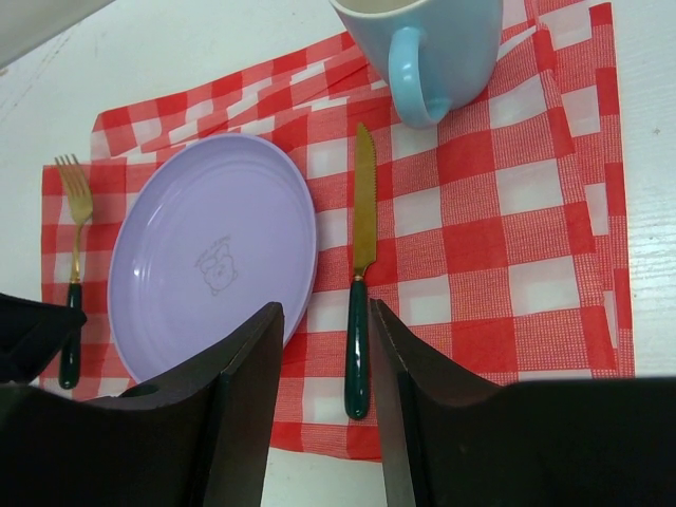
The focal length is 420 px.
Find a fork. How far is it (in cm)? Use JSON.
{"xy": [74, 180], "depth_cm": 38.3}
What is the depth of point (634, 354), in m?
0.200
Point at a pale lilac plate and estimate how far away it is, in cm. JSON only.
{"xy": [217, 240], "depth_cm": 32.7}
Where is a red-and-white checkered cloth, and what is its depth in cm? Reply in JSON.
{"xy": [496, 266], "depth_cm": 22.8}
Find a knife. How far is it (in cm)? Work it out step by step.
Position in the image: (364, 229)
Edge pixels: (355, 418), (368, 134)
Size in the image = √((368 − 355)² + (418 − 134)²) = 284 px
Actual size ≈ 18.5 cm
Depth = focal length × actual size ÷ size in the image = 420 × 18.5 ÷ 284 = 27.4 cm
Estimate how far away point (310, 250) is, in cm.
27.0
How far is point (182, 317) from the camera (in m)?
0.325
